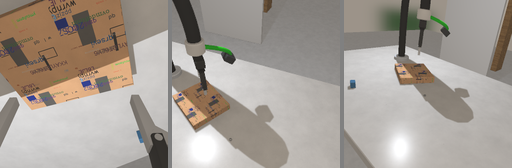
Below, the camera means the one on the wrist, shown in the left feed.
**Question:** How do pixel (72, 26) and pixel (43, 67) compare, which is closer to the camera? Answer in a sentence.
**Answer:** Pixel (72, 26) is in front.

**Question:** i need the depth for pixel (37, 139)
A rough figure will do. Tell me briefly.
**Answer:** 403mm, roughly.

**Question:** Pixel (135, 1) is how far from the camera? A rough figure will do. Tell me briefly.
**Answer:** Approximately 198mm.

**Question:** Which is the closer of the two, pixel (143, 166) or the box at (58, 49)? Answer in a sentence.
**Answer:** The nearer one is the box at (58, 49).

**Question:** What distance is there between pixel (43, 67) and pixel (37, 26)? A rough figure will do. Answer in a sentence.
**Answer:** My estimate is 60mm.

